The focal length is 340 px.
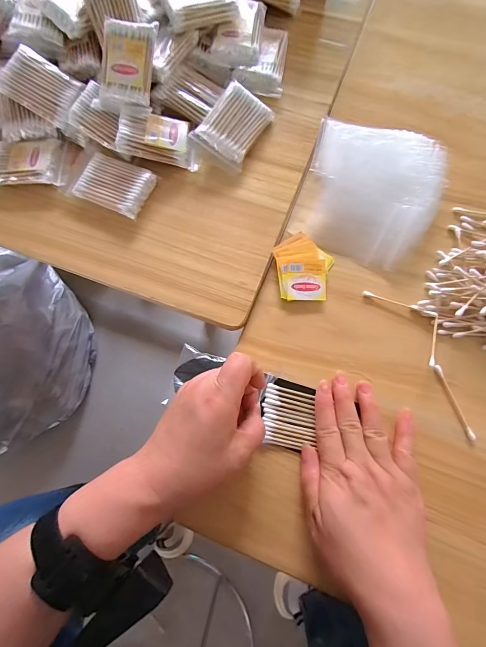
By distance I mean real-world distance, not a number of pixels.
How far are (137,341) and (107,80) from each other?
2.144 ft

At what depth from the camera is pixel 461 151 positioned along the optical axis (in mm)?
384

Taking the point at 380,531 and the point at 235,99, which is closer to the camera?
the point at 380,531

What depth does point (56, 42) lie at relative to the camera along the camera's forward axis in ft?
1.246

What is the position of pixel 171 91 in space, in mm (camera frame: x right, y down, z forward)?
(-79, -257, 374)

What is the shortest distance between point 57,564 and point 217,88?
0.468 m

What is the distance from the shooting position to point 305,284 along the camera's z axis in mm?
343

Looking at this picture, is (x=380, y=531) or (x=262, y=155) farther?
(x=262, y=155)

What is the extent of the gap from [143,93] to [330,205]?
0.231 meters

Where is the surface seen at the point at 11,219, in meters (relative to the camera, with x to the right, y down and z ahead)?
(-0.256, -0.114, 0.372)

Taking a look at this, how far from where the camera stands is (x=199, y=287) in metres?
0.347

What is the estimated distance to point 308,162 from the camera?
381mm

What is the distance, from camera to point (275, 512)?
298 mm

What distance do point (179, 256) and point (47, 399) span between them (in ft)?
1.974

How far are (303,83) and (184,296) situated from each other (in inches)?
11.80

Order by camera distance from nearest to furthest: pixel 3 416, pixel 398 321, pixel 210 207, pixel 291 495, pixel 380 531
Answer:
pixel 380 531
pixel 291 495
pixel 398 321
pixel 210 207
pixel 3 416

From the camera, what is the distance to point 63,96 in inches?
14.78

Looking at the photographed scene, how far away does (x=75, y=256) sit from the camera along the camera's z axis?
0.357m

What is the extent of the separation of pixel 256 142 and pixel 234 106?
4.3cm

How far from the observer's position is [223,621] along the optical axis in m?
0.719

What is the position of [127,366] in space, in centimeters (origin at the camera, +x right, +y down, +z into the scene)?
(-30.9, 11.4, 90.1)

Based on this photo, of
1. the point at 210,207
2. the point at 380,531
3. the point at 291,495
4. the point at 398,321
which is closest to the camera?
the point at 380,531

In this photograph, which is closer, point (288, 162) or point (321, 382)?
point (321, 382)
